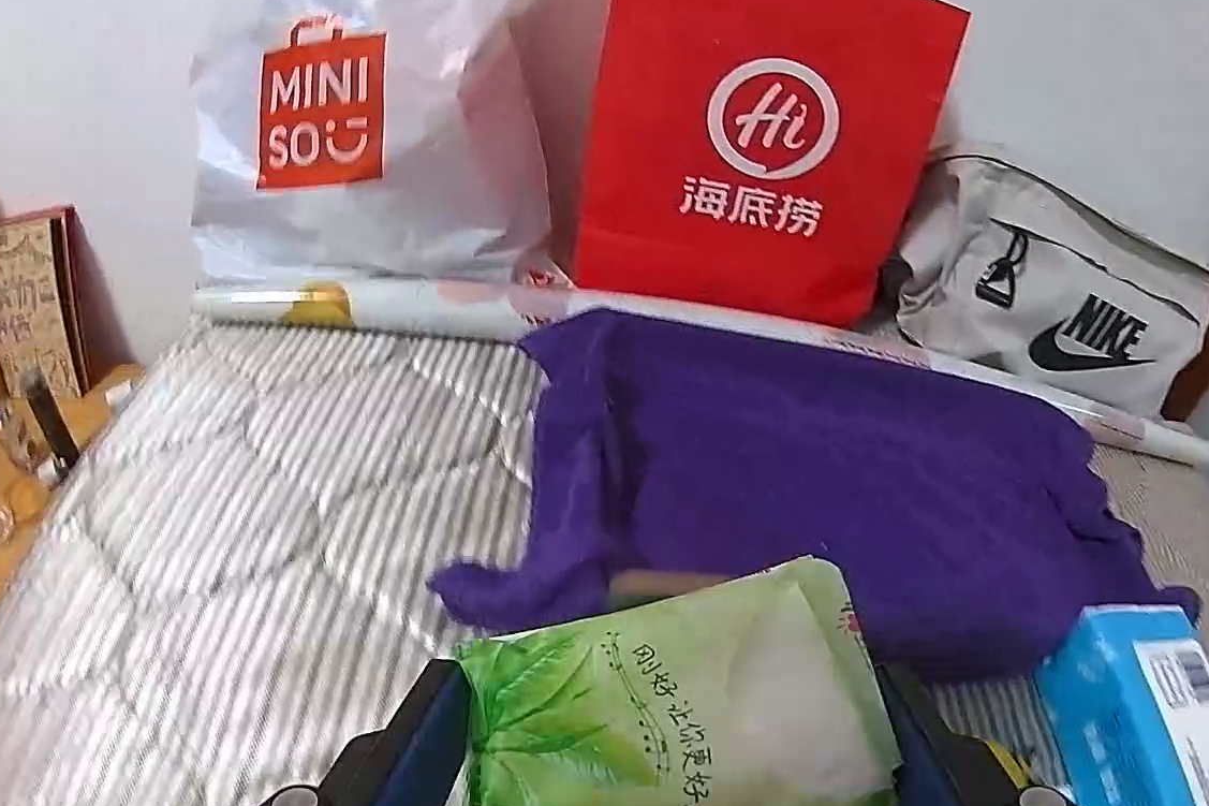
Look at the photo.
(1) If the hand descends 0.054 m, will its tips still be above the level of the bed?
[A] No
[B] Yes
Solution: B
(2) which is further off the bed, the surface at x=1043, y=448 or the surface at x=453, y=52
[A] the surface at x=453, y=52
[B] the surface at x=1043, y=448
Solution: A
